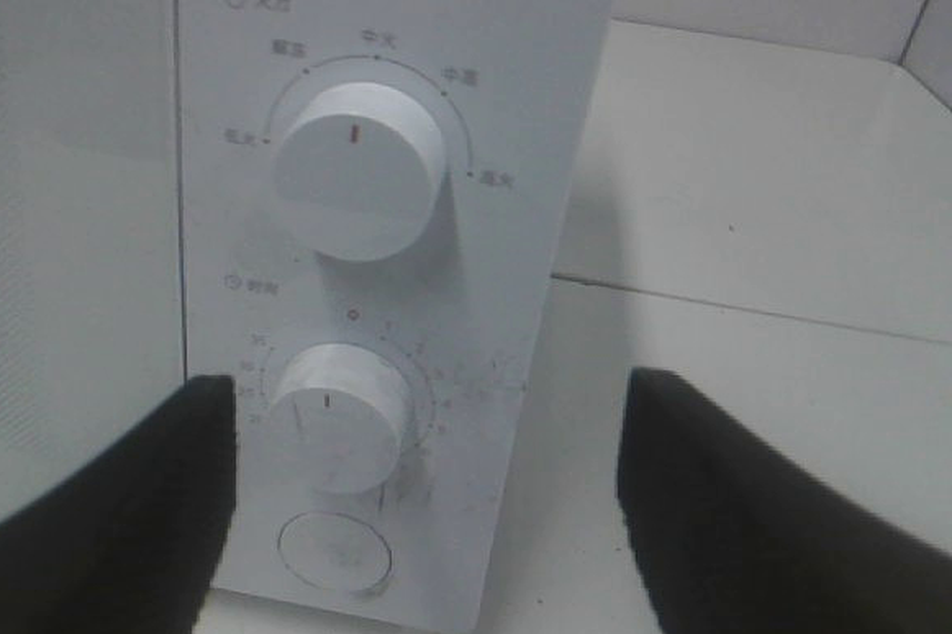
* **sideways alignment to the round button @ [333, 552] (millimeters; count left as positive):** 27
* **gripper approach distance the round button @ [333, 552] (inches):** 3.9
